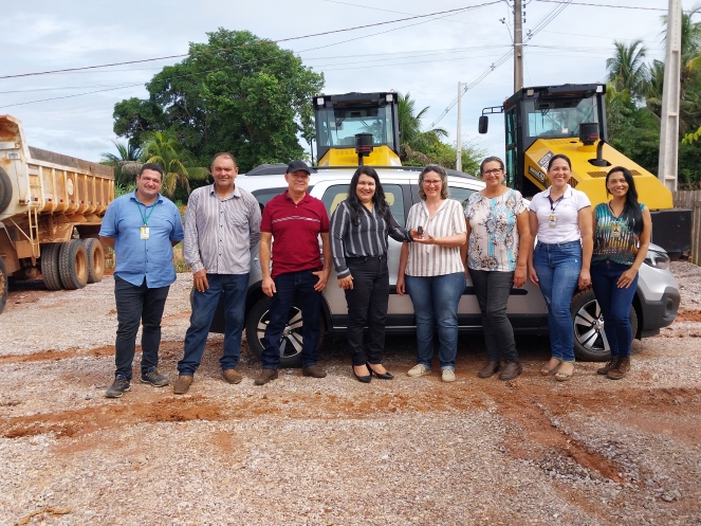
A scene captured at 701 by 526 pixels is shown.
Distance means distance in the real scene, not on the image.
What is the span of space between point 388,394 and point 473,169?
4267 centimetres

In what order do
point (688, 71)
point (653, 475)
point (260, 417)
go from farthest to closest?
point (688, 71)
point (260, 417)
point (653, 475)

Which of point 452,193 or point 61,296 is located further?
point 61,296

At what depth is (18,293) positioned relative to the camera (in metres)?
13.0

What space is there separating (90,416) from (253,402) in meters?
1.17

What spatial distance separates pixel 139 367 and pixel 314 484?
317cm

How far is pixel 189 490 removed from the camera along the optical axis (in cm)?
360

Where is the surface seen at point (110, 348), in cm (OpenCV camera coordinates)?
(-260, 93, 738)

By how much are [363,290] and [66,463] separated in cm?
249

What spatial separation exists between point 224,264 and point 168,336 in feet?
9.66

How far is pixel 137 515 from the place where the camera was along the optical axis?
10.9 feet

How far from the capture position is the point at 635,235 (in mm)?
5415

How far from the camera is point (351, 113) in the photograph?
1232 cm

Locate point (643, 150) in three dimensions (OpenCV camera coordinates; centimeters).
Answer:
(1471, -563, 3390)

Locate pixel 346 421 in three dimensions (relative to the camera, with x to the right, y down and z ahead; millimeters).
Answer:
(-29, 1100, 4683)

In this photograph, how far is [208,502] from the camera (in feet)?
11.4

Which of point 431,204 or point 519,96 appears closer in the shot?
point 431,204

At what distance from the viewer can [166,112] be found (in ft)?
137

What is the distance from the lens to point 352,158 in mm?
11893

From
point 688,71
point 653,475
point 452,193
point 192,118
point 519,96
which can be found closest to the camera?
point 653,475

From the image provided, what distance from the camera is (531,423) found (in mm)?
4584

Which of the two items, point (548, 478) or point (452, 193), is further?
point (452, 193)

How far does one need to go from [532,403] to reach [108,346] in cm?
474
